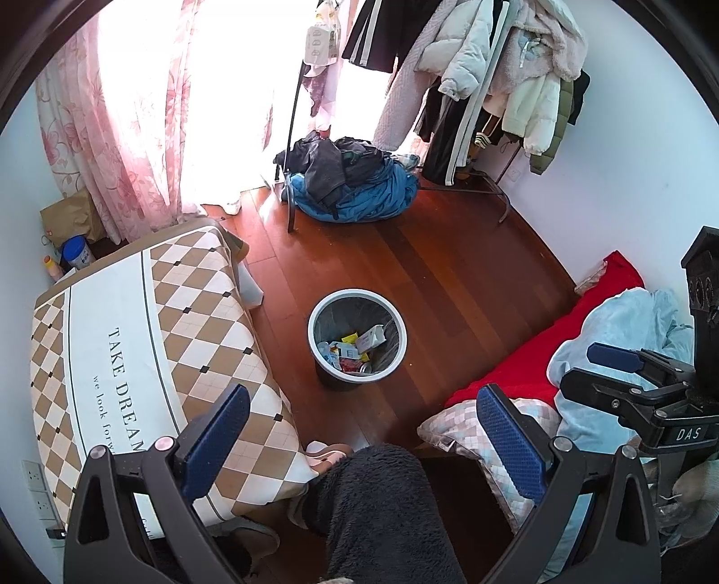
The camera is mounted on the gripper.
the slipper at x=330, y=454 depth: 18.1 inches
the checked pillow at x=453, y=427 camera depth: 21.1 inches
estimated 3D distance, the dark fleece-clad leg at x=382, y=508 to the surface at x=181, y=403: 13.1 inches
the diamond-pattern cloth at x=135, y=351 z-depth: 14.2 inches
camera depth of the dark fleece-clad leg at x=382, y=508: 11.2 inches
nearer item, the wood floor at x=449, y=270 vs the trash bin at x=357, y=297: The trash bin
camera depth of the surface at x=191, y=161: 31.7 inches
